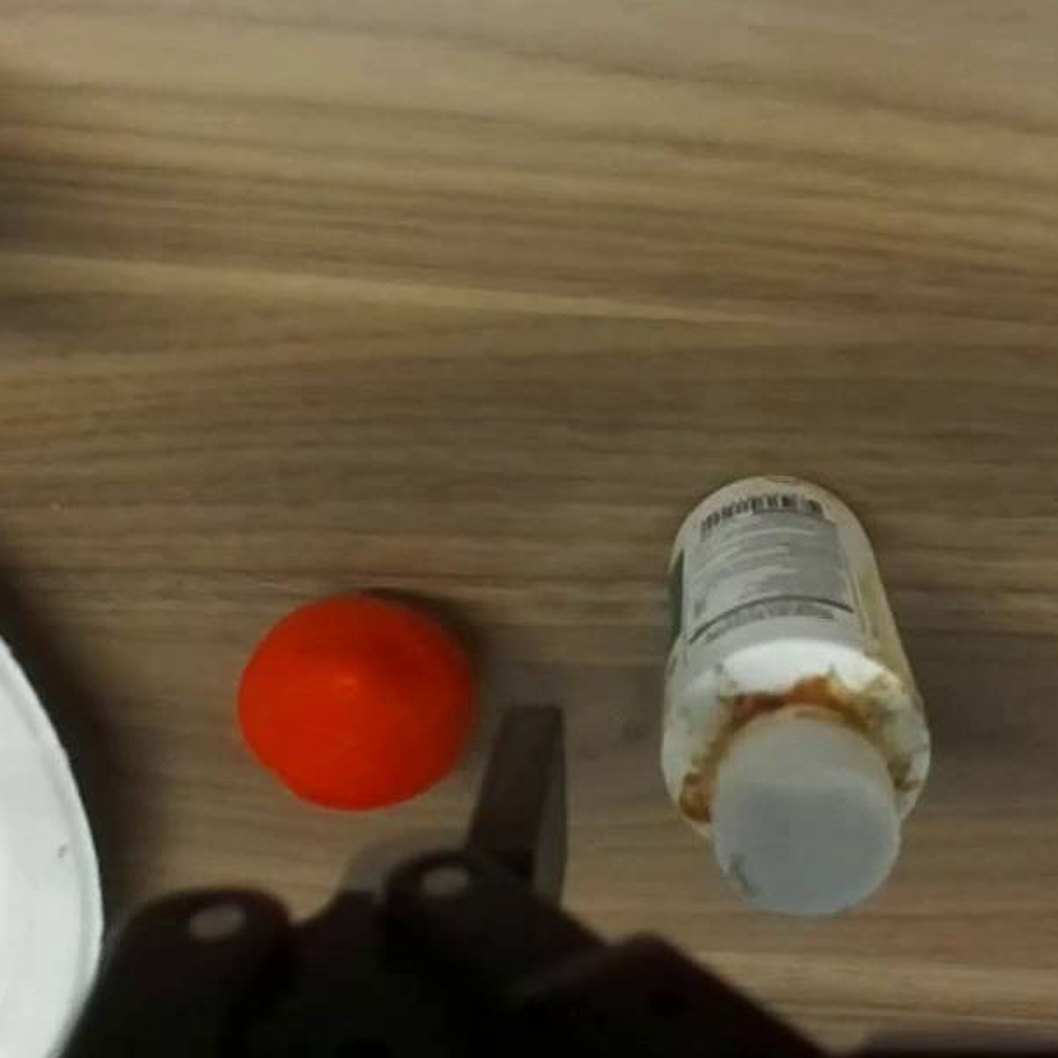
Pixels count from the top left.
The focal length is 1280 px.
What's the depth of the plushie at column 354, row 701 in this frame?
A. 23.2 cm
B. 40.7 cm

A

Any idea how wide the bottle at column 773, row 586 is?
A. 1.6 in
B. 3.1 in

A

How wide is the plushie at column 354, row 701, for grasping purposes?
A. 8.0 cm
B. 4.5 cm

B

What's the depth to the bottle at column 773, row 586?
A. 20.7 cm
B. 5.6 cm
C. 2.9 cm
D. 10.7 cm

A

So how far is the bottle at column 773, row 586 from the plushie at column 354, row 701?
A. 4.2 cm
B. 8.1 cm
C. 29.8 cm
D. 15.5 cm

B

